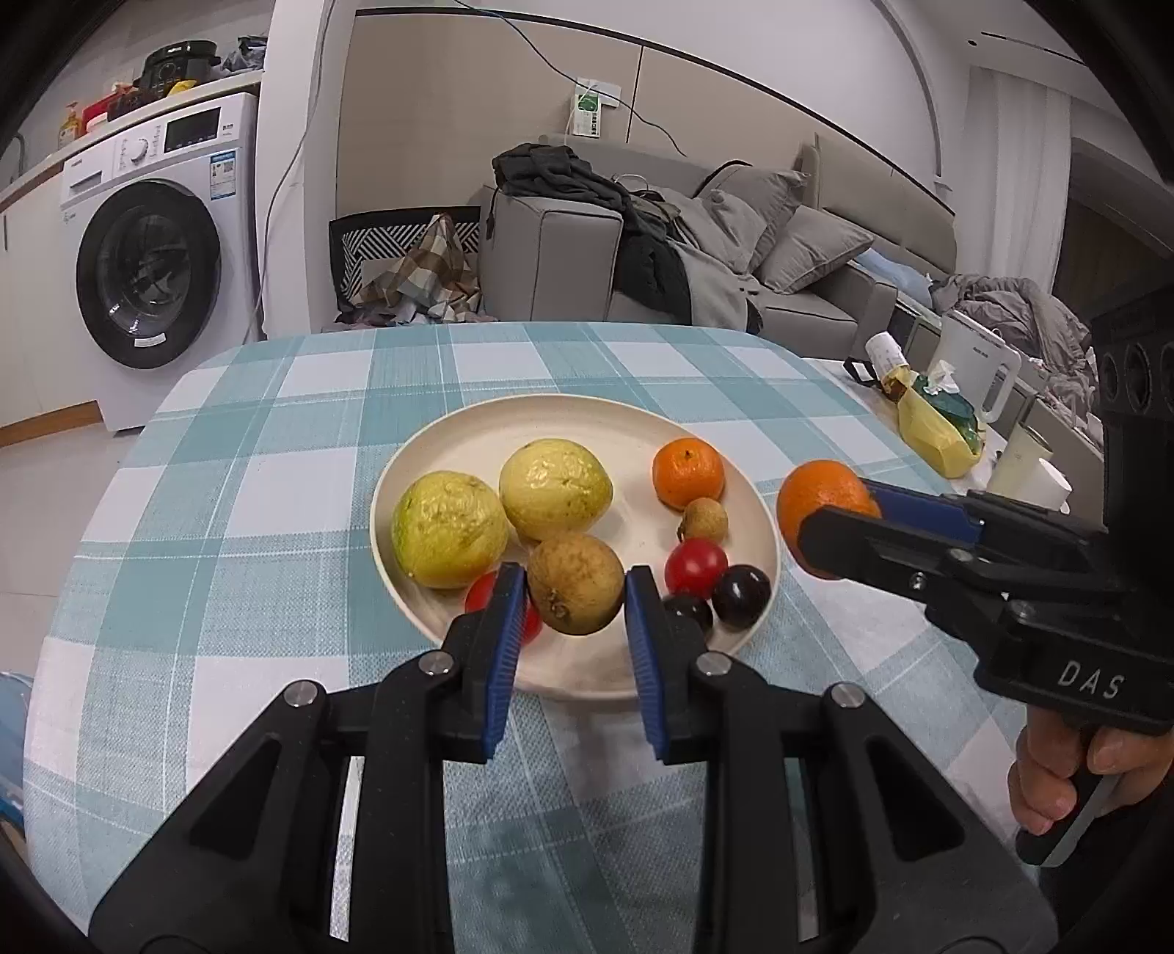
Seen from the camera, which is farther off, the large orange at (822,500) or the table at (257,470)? table
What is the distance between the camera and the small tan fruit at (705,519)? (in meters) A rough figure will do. 0.21
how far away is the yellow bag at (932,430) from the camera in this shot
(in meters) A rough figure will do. 0.49
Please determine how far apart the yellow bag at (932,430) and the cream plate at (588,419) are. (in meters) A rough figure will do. 0.55
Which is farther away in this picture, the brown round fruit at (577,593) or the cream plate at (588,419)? cream plate
